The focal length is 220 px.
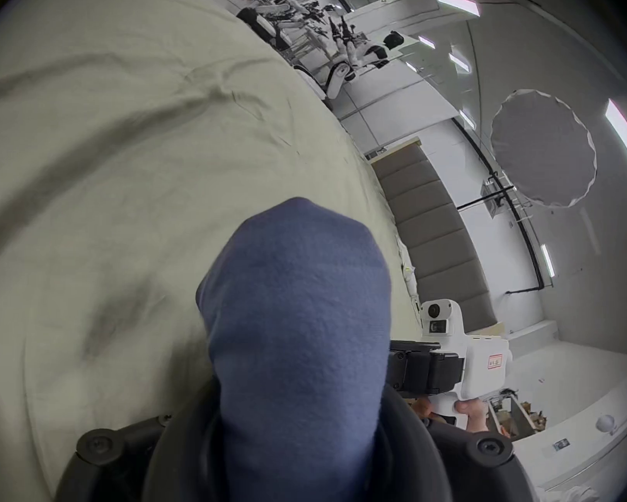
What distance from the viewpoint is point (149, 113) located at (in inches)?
4.08

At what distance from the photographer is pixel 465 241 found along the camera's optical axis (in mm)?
905

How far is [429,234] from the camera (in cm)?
101.4

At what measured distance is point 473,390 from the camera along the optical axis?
147 mm

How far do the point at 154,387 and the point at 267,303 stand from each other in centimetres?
7.1

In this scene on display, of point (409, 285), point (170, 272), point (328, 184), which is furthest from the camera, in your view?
point (409, 285)

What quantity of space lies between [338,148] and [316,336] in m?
0.65

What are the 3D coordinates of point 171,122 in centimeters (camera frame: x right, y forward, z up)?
(-10.0, 12.0, 9.6)

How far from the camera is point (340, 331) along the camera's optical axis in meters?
0.06

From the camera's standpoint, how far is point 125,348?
0.06m

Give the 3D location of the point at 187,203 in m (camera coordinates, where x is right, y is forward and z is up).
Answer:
(-0.075, 0.116, 0.030)

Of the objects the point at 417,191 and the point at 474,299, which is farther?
the point at 417,191

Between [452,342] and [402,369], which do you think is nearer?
[402,369]

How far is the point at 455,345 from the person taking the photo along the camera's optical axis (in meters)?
0.18

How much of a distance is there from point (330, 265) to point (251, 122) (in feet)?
0.76

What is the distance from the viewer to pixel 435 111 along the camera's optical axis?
2306mm

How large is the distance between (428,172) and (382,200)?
0.38 m

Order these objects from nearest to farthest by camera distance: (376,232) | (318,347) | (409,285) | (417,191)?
1. (318,347)
2. (376,232)
3. (409,285)
4. (417,191)

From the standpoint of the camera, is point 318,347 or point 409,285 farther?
point 409,285

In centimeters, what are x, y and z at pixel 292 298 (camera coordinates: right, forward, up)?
(-0.6, 6.0, -1.3)

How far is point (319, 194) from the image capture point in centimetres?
31.2

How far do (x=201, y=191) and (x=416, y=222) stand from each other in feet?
3.69

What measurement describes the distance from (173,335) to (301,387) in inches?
2.66
